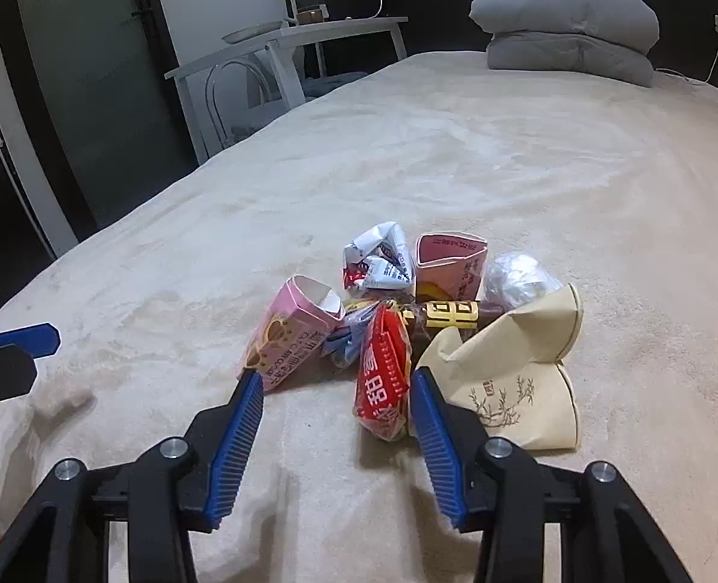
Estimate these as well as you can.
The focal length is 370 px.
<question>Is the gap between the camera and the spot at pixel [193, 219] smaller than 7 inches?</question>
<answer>no</answer>
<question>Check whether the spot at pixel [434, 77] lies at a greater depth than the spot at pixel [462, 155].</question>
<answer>yes</answer>
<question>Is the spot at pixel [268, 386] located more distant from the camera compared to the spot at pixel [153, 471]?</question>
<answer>yes</answer>
